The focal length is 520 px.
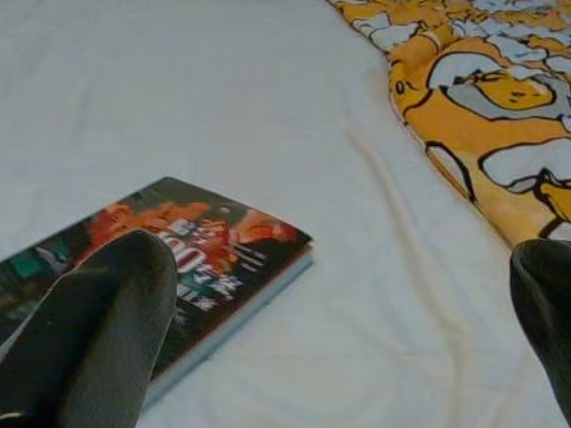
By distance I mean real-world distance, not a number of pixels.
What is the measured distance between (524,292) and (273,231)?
0.255 m

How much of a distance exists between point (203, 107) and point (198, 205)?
0.213 m

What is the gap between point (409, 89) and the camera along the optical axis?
578 millimetres

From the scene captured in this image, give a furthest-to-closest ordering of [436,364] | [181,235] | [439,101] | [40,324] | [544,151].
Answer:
[439,101], [544,151], [181,235], [436,364], [40,324]

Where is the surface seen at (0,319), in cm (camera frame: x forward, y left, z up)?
(28.3, 15.1, -5.6)

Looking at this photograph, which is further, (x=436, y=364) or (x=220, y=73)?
(x=220, y=73)

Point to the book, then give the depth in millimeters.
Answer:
(208, 255), 326 millimeters

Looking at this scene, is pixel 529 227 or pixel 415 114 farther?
pixel 415 114

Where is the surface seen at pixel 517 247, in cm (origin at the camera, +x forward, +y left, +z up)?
(10.2, -4.6, -0.7)

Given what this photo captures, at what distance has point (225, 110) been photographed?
1.799 feet

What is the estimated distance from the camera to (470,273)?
1.114 feet

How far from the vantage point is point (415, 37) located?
2.257 ft

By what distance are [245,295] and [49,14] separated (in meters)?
0.731

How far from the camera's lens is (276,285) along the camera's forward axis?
31.7 cm

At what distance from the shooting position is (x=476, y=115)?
536mm

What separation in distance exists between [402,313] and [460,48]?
1.667 ft

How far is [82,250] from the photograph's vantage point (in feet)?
1.095

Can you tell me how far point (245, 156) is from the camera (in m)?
0.466
